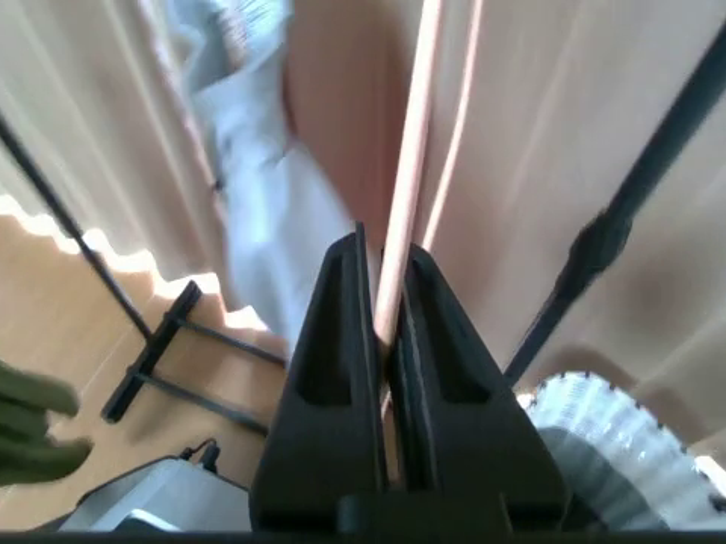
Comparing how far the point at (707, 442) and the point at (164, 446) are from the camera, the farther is the point at (164, 446).
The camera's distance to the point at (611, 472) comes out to 71 centimetres.
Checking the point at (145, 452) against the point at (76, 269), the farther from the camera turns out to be the point at (76, 269).
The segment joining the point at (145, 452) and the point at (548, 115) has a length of 104 centimetres.
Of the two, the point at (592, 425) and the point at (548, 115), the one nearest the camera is the point at (548, 115).
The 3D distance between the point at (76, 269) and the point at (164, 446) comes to 58 centimetres.
